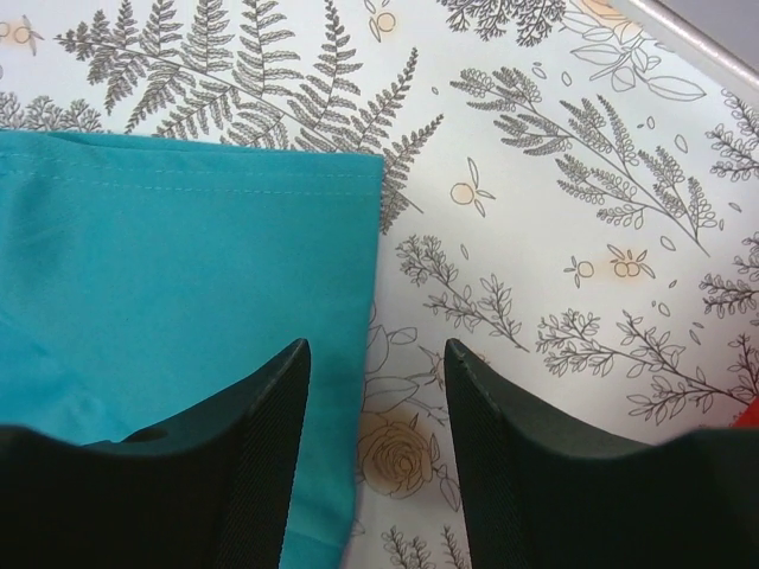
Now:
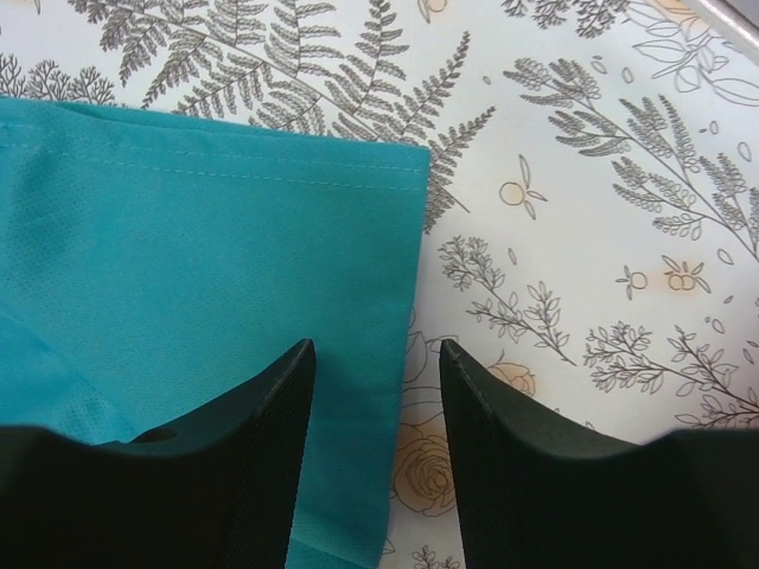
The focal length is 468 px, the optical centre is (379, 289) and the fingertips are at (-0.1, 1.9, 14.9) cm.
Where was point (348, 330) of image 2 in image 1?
[314, 326]
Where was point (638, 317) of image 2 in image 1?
[587, 303]
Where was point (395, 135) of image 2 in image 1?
[352, 146]
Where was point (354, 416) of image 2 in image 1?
[321, 406]
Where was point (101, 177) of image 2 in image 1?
[89, 196]
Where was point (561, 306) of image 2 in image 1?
[513, 296]
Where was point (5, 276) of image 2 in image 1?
[5, 288]
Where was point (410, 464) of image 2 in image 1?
[377, 449]
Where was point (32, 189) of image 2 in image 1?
[28, 209]
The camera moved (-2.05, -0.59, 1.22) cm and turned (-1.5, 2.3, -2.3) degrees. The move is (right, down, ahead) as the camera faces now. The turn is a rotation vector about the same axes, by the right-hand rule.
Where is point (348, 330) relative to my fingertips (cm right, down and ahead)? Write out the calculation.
Same point in image 1: (314, 326)
Lens distortion: small
Without the rotation = (314, 326) rotated by (1.5, -2.3, 2.3) degrees = (294, 311)
Shift in x = 294 - 348 = -54 px
Pixels from centre = 294 - 379 = -85 px
Depth = (focal length * move right - pixels from centre * move ahead) / shift = (468 * (-2.05) - (-85) * 1.22) / (-54) = (-959.4 - (-103.7)) / (-54) = -855.7 / (-54) = 15.8 cm
Right of the camera = (x - centre x) * depth / focal length = (348 - 379) * 15.8 / 468 = -1.0 cm
Down from the camera = (y - centre y) * depth / focal length = (330 - 289) * 15.8 / 468 = 1.4 cm
Offset = (right, down, depth) - fingertips = (-1.0, 1.4, 15.8) - (-0.1, 1.9, 14.9) = (-0.9, -0.5, 0.9) cm
Between the fingers? maybe
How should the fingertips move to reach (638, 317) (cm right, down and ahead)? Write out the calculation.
Same point in image 1: (587, 303)
Lens distortion: small
Without the rotation = (587, 303) rotated by (1.5, -2.3, 2.3) degrees = (564, 298)
Shift in x = 564 - 638 = -74 px
Pixels from centre = 564 - 379 = 185 px
Depth = (focal length * move right - pixels from centre * move ahead) / shift = (468 * (-2.05) - 185 * 1.22) / (-74) = (-959.4 - 225.7) / (-74) = -1185.1 / (-74) = 16.0 cm
Right of the camera = (x - centre x) * depth / focal length = (638 - 379) * 16.0 / 468 = 8.9 cm
Down from the camera = (y - centre y) * depth / focal length = (317 - 289) * 16.0 / 468 = 1.0 cm
Offset = (right, down, depth) - fingertips = (8.9, 1.0, 16.0) - (-0.1, 1.9, 14.9) = (9.0, -0.9, 1.1) cm
Between the fingers? no
